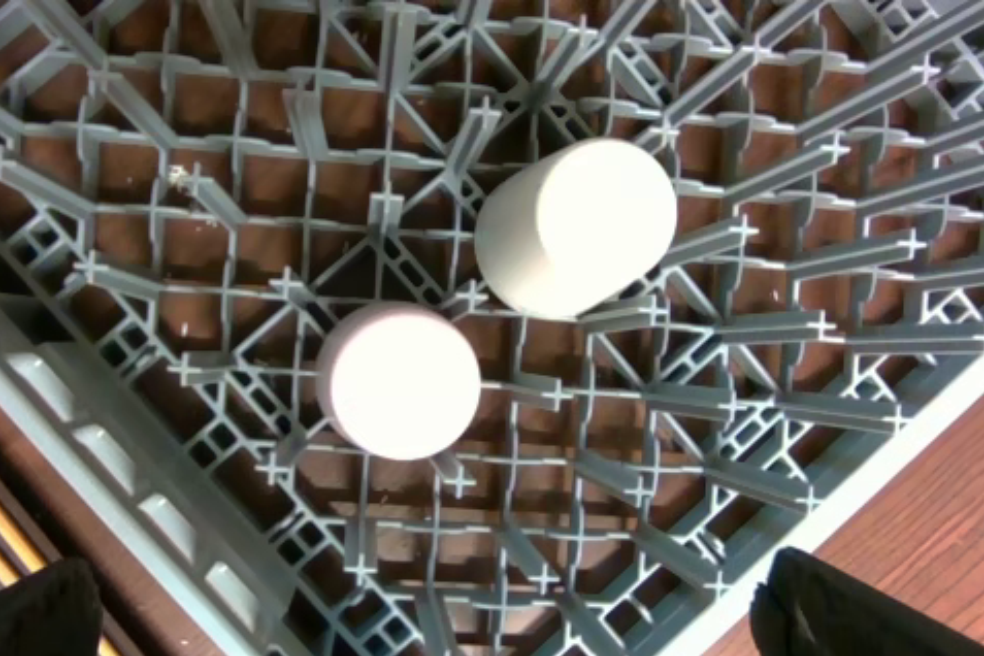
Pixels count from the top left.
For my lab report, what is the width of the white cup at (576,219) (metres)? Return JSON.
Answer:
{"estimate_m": 0.060}
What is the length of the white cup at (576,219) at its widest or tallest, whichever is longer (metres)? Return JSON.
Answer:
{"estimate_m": 0.091}
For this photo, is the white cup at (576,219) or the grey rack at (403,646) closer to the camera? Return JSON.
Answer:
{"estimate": "white cup"}
